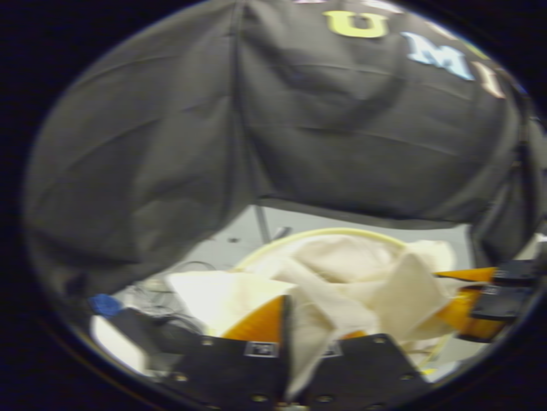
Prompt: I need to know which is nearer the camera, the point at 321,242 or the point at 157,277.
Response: the point at 321,242

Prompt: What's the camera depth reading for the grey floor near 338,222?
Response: approximately 80.4 cm

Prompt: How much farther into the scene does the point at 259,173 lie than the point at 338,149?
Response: approximately 12.0 cm

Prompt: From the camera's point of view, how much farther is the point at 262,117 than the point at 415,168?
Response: approximately 16.6 cm

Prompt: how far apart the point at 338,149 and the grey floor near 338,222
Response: approximately 38.4 cm

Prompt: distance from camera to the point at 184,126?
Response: approximately 64.1 cm

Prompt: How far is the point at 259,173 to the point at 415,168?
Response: approximately 74.4 cm

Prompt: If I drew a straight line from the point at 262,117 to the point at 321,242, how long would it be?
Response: approximately 75.8 cm

